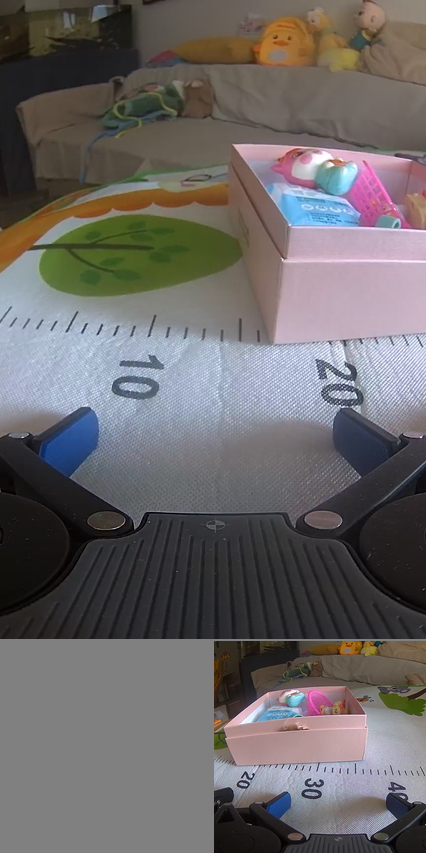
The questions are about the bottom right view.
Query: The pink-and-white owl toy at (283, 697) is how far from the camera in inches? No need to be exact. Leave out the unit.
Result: 11
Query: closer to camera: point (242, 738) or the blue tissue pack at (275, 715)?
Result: point (242, 738)
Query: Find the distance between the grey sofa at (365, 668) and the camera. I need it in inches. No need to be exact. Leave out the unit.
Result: 44
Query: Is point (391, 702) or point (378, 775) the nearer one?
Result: point (378, 775)
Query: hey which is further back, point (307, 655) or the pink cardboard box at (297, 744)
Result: point (307, 655)
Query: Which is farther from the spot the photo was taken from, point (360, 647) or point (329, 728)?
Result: point (360, 647)
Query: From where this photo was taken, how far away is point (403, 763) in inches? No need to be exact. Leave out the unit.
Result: 7
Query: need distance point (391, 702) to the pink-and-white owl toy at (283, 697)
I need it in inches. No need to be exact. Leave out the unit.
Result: 16
